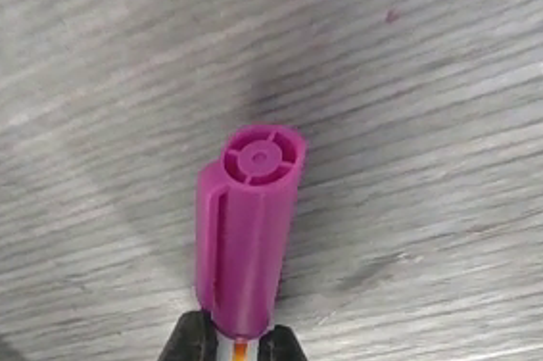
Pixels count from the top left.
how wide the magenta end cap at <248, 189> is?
Probably around 0.6in.

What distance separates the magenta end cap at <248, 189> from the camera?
4.1in or so.

